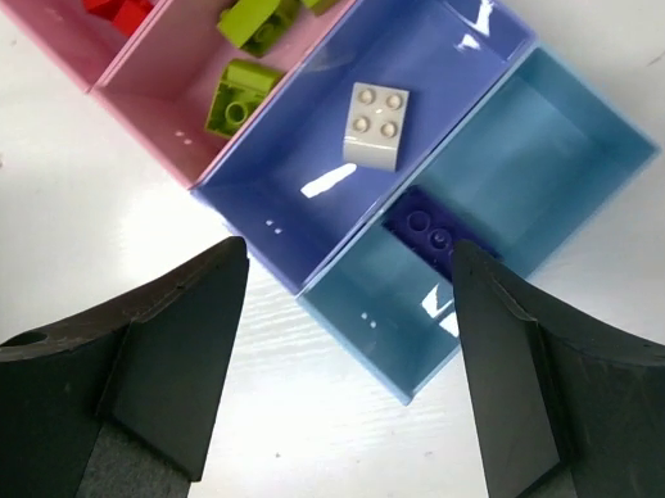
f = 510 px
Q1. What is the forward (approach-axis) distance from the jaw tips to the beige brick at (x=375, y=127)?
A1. That'd be 0.130 metres.

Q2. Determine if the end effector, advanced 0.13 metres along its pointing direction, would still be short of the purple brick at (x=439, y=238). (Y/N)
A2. N

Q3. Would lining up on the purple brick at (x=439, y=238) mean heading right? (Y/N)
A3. Y

